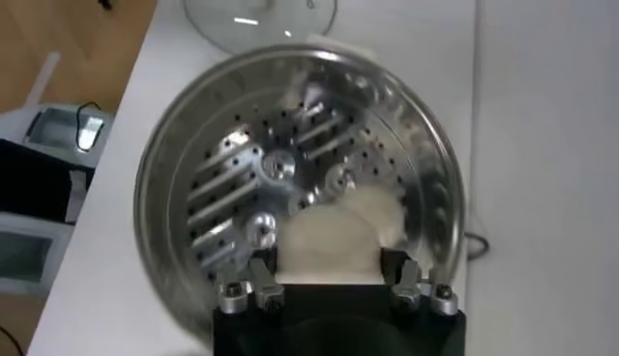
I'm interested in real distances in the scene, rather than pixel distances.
Question: Point (x=132, y=201) from point (x=393, y=77), distance? Round it.
Answer: 40 cm

Question: Estimate the extra distance from the camera to point (x=130, y=253) compared with point (x=393, y=77). Round it.
Answer: 13 cm

Question: Estimate the camera's range to point (x=132, y=201). Round it.
Answer: 47 cm

